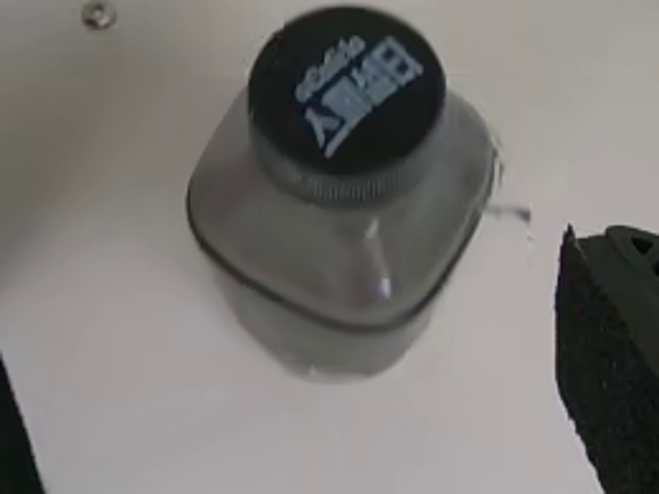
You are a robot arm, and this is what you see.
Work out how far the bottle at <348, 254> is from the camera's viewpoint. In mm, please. approximately 214 mm
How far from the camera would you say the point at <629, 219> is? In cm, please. approximately 35.9 cm
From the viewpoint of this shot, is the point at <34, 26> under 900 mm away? yes
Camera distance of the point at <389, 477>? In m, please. approximately 0.332 m
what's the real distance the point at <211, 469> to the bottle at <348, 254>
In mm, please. approximately 145 mm
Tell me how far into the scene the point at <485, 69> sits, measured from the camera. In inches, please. approximately 14.8 in
